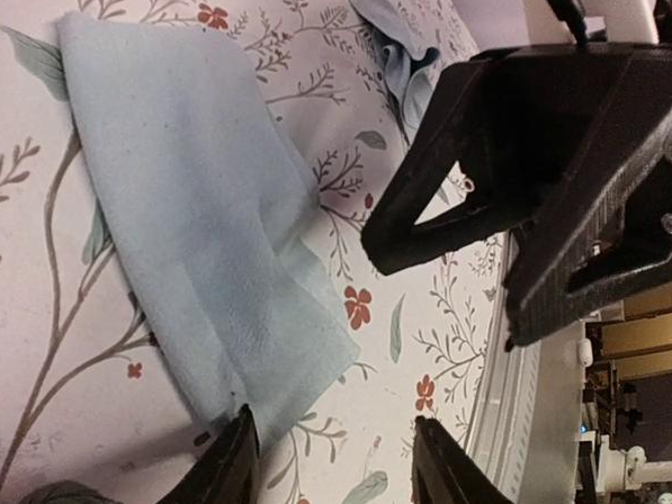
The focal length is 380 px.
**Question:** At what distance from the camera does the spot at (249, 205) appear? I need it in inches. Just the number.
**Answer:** 4.4

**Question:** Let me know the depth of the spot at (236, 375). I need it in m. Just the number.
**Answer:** 0.099

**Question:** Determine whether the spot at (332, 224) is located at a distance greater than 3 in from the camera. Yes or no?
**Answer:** yes

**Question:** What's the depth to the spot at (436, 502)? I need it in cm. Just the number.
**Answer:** 7.2

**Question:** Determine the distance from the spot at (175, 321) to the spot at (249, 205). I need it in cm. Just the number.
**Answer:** 4.2

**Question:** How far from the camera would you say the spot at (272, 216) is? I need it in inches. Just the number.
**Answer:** 4.7

